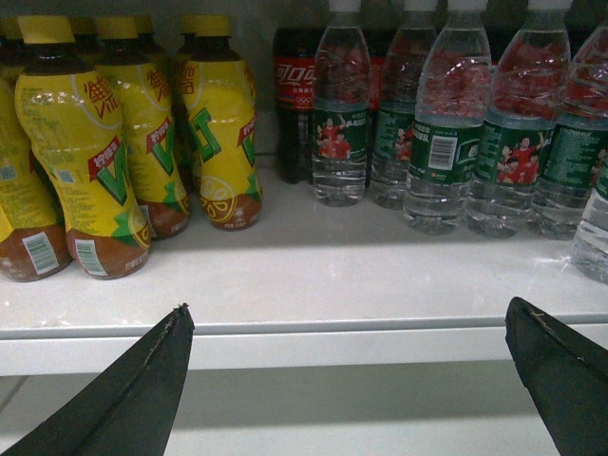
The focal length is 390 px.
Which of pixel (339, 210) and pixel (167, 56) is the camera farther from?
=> pixel (339, 210)
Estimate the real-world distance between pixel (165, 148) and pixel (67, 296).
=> approximately 154 millimetres
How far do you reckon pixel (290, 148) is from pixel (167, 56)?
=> approximately 175 millimetres
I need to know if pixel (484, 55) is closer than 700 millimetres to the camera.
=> yep
